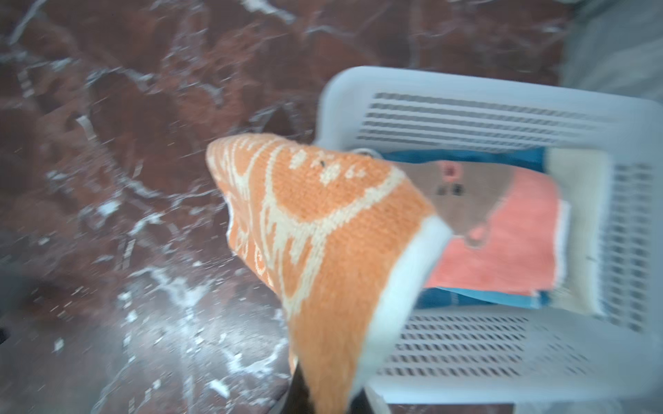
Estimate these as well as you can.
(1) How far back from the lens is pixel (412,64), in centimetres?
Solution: 31.0 centimetres or so.
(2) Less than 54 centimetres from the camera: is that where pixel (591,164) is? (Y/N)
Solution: Y.
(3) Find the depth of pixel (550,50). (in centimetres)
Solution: 33.1 centimetres.
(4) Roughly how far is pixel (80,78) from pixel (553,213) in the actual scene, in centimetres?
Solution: About 52.5 centimetres, straight-line.
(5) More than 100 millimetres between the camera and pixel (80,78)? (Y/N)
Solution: Y.
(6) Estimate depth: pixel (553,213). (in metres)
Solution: Depth: 0.221 metres.
